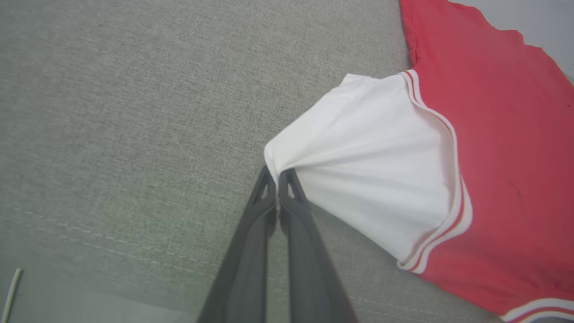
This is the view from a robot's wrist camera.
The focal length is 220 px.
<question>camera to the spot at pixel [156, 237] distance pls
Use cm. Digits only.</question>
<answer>11.4</answer>
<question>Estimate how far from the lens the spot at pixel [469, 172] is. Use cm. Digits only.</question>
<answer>16.4</answer>
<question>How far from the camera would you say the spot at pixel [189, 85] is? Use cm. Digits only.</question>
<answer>14.7</answer>
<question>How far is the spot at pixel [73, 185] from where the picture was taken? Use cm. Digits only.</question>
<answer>11.3</answer>
